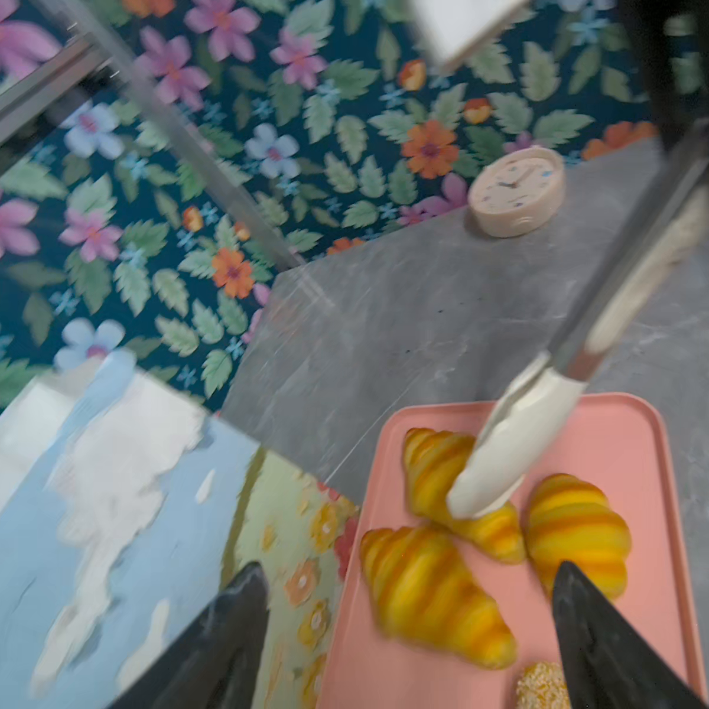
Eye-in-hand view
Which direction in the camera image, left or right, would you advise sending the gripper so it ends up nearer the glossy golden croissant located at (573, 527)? right
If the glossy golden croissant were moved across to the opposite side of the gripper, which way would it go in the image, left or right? left
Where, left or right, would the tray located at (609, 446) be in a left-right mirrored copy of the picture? left
